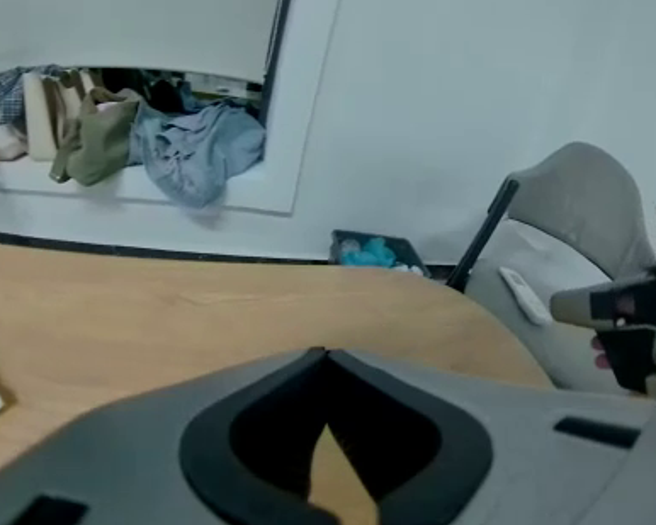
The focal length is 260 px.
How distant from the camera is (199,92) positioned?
895 millimetres

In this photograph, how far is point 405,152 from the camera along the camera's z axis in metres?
0.713

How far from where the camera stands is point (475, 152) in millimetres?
763

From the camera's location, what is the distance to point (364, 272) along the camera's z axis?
37.2 cm

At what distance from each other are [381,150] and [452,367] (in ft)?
2.013

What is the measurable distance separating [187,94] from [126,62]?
40.9 centimetres

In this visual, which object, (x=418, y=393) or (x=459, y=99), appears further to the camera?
(x=459, y=99)

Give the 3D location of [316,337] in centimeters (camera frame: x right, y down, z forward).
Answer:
(-1.2, 8.0, 27.2)

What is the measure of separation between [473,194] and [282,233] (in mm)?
729

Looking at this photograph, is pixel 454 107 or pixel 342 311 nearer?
pixel 342 311

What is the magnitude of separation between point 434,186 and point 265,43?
0.708m

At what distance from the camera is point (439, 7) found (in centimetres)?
43.8

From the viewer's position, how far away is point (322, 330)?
280 millimetres

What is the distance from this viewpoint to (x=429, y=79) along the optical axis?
1.880ft

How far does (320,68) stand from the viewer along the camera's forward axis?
50.4cm

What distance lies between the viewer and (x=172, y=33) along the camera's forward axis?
479 millimetres

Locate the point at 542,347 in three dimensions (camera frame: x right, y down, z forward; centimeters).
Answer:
(34.0, 14.7, 34.1)

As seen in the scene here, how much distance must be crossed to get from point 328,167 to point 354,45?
33.2 cm

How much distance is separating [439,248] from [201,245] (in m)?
0.916

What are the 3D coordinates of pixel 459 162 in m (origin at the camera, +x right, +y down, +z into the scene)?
(0.454, -0.333, 0.779)

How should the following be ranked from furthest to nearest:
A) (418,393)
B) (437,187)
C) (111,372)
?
1. (437,187)
2. (111,372)
3. (418,393)

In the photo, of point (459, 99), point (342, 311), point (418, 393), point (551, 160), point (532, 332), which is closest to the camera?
point (418, 393)

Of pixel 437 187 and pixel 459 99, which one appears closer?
pixel 459 99
